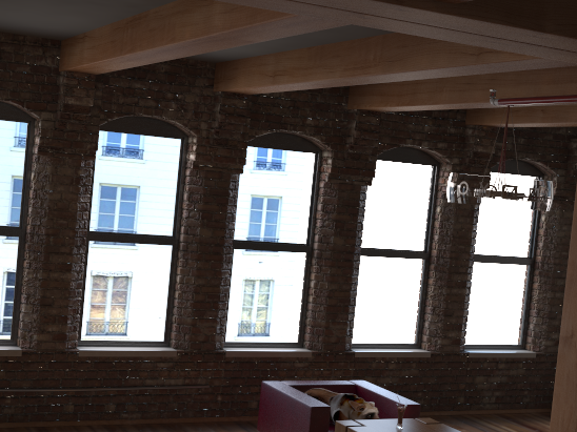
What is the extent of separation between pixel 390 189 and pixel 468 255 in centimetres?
116

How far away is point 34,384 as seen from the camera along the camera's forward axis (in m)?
8.03

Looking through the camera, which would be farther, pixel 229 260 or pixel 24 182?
pixel 229 260

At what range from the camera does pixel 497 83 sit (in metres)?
7.47

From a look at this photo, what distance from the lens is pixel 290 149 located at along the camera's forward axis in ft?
30.5

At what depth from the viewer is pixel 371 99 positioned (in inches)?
353

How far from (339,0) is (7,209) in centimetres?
514

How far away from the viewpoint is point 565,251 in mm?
10944

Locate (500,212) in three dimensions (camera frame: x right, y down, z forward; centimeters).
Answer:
(235, -3, 1068)

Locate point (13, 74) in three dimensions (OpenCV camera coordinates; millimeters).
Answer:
(-2317, -1199, 7686)

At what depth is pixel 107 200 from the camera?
8432 millimetres

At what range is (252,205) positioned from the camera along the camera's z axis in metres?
9.16

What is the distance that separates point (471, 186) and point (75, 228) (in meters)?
3.38

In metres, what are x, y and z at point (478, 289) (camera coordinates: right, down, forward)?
(2.09, 0.82, 10.58)

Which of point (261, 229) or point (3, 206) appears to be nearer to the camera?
point (3, 206)

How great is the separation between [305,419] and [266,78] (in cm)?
279

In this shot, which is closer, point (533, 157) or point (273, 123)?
point (273, 123)

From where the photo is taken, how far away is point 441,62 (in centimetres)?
573

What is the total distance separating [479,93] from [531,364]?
430cm

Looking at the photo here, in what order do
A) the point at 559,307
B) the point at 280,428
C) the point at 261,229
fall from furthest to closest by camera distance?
1. the point at 559,307
2. the point at 261,229
3. the point at 280,428

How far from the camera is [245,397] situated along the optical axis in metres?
9.07

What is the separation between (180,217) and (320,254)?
1542 mm

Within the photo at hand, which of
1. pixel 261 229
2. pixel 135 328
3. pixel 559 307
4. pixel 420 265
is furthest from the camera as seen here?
pixel 559 307
